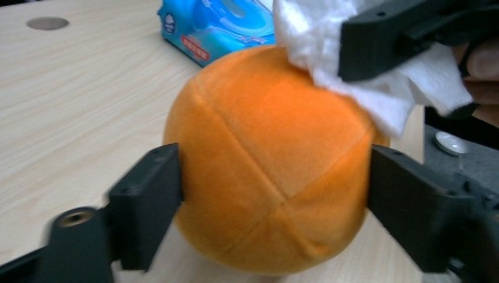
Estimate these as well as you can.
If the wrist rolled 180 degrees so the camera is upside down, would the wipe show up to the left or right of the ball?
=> left
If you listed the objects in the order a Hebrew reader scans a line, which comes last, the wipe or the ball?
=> the ball
